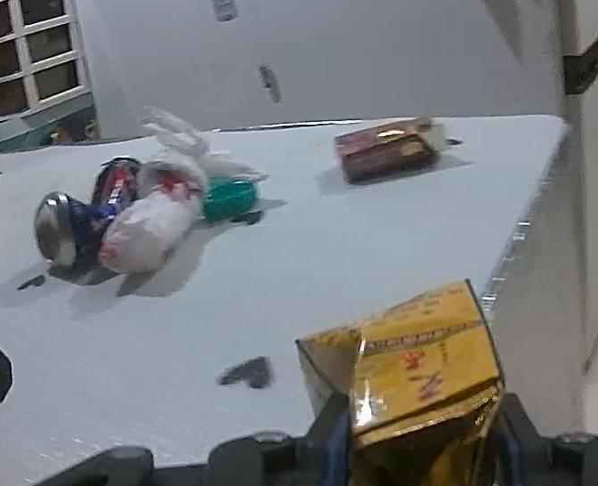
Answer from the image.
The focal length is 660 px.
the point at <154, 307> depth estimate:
0.399 m
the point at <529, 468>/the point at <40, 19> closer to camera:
The point at <529, 468>
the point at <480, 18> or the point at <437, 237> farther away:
The point at <480, 18>
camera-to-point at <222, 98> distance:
1.425 m
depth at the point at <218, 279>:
0.415 m
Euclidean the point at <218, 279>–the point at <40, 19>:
1.310 m
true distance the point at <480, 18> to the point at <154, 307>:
0.888 m
